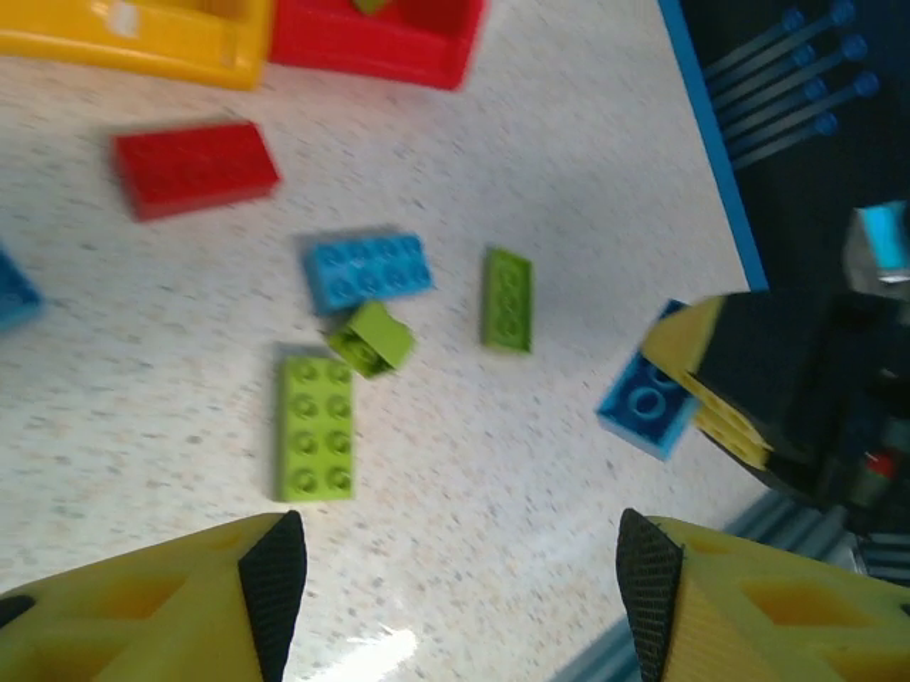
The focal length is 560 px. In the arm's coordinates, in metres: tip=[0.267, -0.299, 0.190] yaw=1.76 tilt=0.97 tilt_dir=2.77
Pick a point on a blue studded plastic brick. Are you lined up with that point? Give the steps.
Blue studded plastic brick: at (367, 272)
Going straight down, the gripper lands at: (202, 520)
Gap right in the picture ~ 0.057 m
Gap up in the picture ~ 0.119 m
Picture right, in the arm's axes = (cos(yaw), sin(yaw)) = (cos(1.76), sin(1.76)) = (-0.188, 0.982)
Picture up, in the arm's axes = (-sin(yaw), cos(yaw)) = (-0.982, -0.188)
Move = gap right * picture right + gap up * picture up = 0.057 * (-0.188, 0.982) + 0.119 * (-0.982, -0.188) = (-0.128, 0.034) m
Target = tip + move = (0.267, -0.299) + (-0.128, 0.034) = (0.139, -0.265) m
Distance to move = sqrt((-0.128)**2 + 0.034**2) = 0.132 m
Lined up (within 0.02 m)? 0.132 >= 0.02, so no
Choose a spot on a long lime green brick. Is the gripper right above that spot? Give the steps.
Long lime green brick: at (316, 428)
Going straight down, the gripper lands at: (202, 520)
Gap right in the picture ~ 0.038 m
Gap up in the picture ~ 0.040 m
Picture right, in the arm's axes = (cos(yaw), sin(yaw)) = (cos(1.76), sin(1.76)) = (-0.188, 0.982)
Picture up, in the arm's axes = (-sin(yaw), cos(yaw)) = (-0.982, -0.188)
Move = gap right * picture right + gap up * picture up = 0.038 * (-0.188, 0.982) + 0.040 * (-0.982, -0.188) = (-0.046, 0.030) m
Target = tip + move = (0.267, -0.299) + (-0.046, 0.030) = (0.221, -0.269) m
Distance to move = sqrt((-0.046)**2 + 0.030**2) = 0.055 m
Lined up (within 0.02 m)? 0.055 >= 0.02, so no
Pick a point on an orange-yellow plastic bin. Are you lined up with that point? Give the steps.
Orange-yellow plastic bin: at (144, 43)
Going straight down, the gripper lands at: (202, 520)
Gap right in the picture ~ -0.056 m
Gap up in the picture ~ 0.184 m
Picture right, in the arm's axes = (cos(yaw), sin(yaw)) = (cos(1.76), sin(1.76)) = (-0.188, 0.982)
Picture up, in the arm's axes = (-sin(yaw), cos(yaw)) = (-0.982, -0.188)
Move = gap right * picture right + gap up * picture up = -0.056 * (-0.188, 0.982) + 0.184 * (-0.982, -0.188) = (-0.170, -0.090) m
Target = tip + move = (0.267, -0.299) + (-0.170, -0.090) = (0.097, -0.389) m
Distance to move = sqrt((-0.170)**2 + (-0.090)**2) = 0.192 m
Lined up (within 0.02 m)? 0.192 >= 0.02, so no
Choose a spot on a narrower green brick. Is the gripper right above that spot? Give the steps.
Narrower green brick: at (508, 299)
Going straight down, the gripper lands at: (202, 520)
Gap right in the picture ~ 0.161 m
Gap up in the picture ~ 0.132 m
Picture right, in the arm's axes = (cos(yaw), sin(yaw)) = (cos(1.76), sin(1.76)) = (-0.188, 0.982)
Picture up, in the arm's axes = (-sin(yaw), cos(yaw)) = (-0.982, -0.188)
Move = gap right * picture right + gap up * picture up = 0.161 * (-0.188, 0.982) + 0.132 * (-0.982, -0.188) = (-0.160, 0.133) m
Target = tip + move = (0.267, -0.299) + (-0.160, 0.133) = (0.107, -0.166) m
Distance to move = sqrt((-0.160)**2 + 0.133**2) = 0.208 m
Lined up (within 0.02 m)? 0.208 >= 0.02, so no
